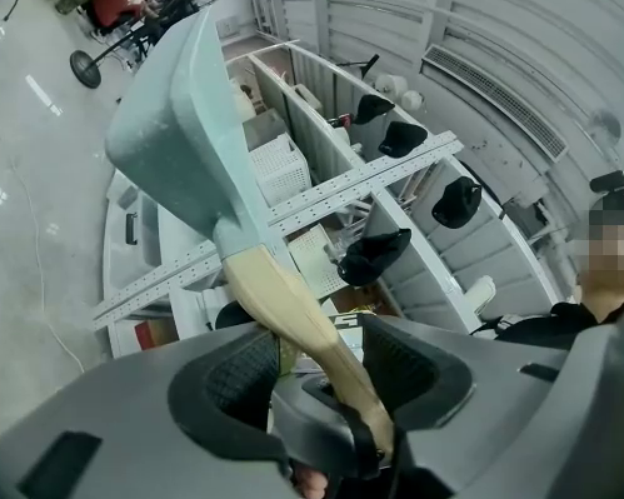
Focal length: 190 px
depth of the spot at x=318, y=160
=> About 1060mm.
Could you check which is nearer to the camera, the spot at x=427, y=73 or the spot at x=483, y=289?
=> The spot at x=483, y=289.
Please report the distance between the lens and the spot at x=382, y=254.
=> About 503mm.
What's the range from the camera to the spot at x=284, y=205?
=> About 650mm.
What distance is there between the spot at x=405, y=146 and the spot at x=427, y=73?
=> About 1259mm.
